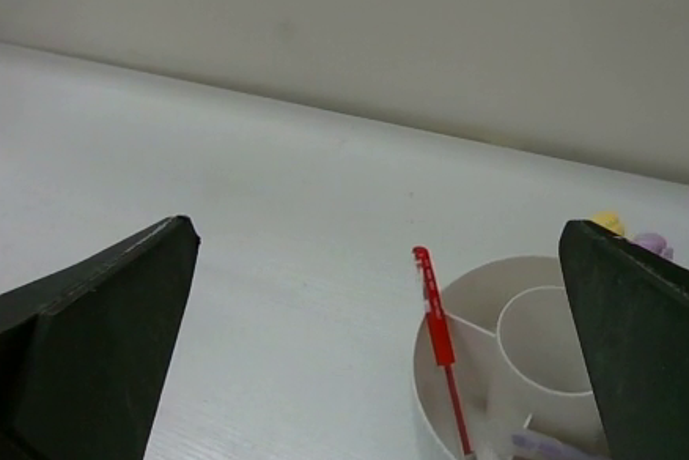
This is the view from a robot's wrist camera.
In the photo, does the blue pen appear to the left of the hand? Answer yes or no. no
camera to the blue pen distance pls 29 centimeters
